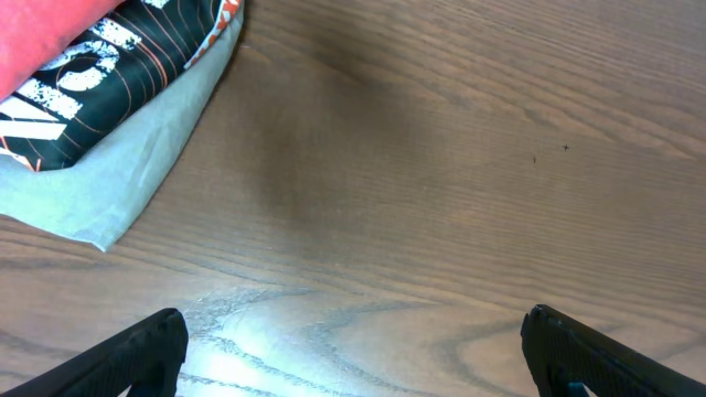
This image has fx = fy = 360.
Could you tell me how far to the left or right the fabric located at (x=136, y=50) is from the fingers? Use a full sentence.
The left/right gap between the gripper fingers and the fabric located at (x=136, y=50) measures 141 mm left.
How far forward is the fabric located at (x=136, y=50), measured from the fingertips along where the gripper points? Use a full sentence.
The gripper's remaining advance to be level with the fabric located at (x=136, y=50) is 175 mm.
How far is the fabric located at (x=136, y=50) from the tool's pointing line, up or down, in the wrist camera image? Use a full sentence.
In the end effector frame, the vertical misalignment between the approach axis and the fabric located at (x=136, y=50) is 58 mm up.
